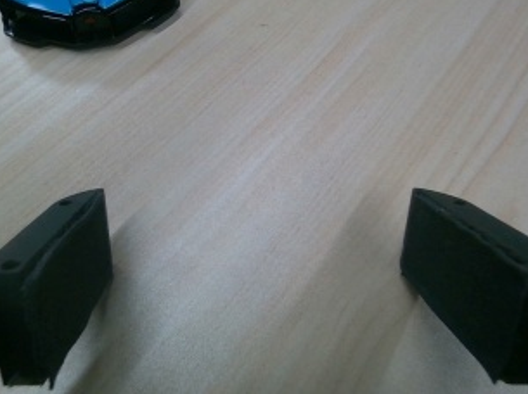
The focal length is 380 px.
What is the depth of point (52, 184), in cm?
11.7
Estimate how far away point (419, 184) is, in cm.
11.8
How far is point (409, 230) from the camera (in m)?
0.09
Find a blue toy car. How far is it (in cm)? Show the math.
Location: (73, 12)
Edges: (0, 12), (172, 12)
Size in pixels = 172 − 0 = 172 px
Physical size ≈ 6.3 cm
Depth = focal length × physical size / size in pixels = 380 × 6.3 / 172 = 13.9 cm
